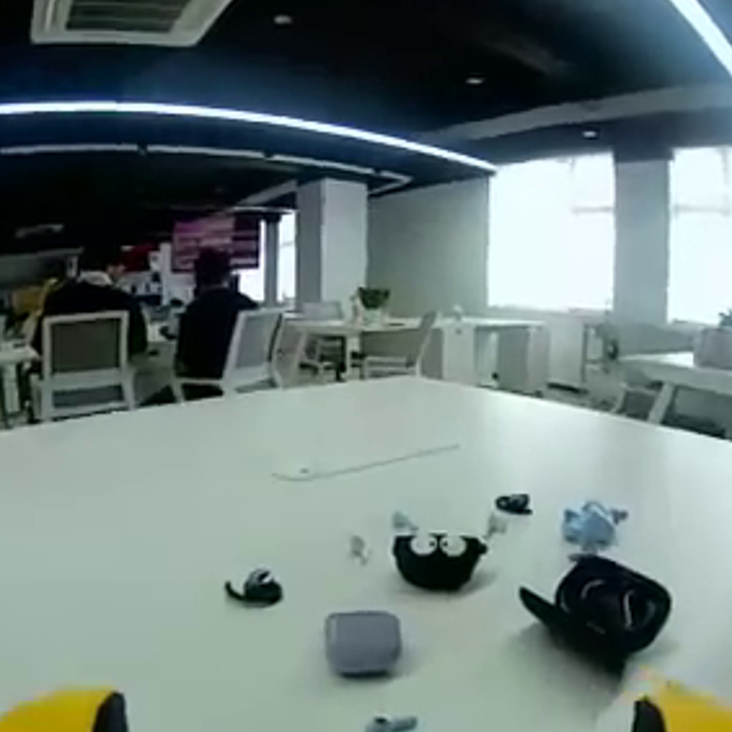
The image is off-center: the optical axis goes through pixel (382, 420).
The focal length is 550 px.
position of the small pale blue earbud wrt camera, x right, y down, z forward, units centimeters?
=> (0.5, 15.2, 26.5)
